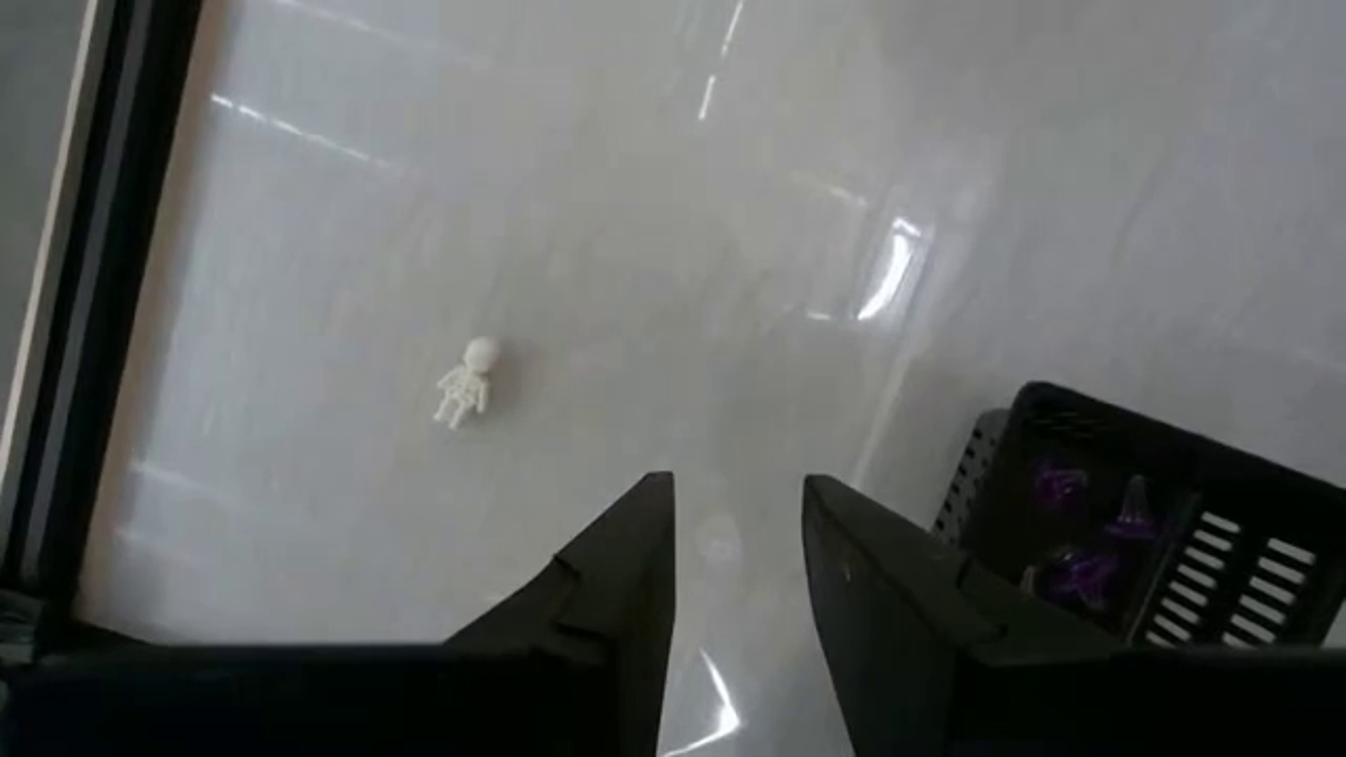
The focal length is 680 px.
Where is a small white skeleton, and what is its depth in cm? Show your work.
Location: (465, 385)
Edges: (455, 428), (474, 340)
Apparent size = √((474 - 455)² + (428 - 340)²) = 90 px
Real size ≈ 3.4 cm
Depth = focal length × real size / apparent size = 680 × 3.4 / 90 = 25.7 cm
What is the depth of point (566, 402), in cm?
25.7
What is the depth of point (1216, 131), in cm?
23.5
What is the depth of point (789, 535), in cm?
25.9
